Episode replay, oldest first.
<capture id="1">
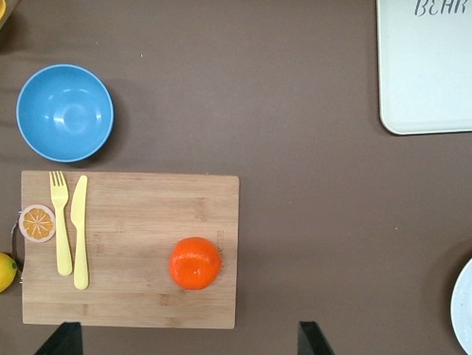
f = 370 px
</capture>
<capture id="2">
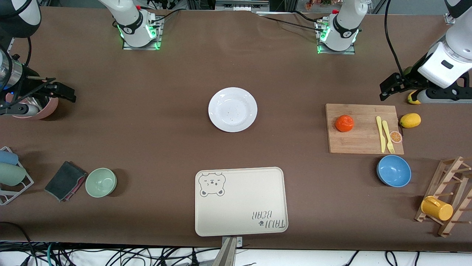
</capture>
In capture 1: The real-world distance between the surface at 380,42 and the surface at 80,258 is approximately 22.3in.
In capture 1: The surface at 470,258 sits 23.8in from the camera.
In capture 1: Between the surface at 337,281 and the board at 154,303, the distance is 11.4in.
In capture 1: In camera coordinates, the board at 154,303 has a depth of 21.8in.
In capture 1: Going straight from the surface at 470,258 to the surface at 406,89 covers 11.4in.
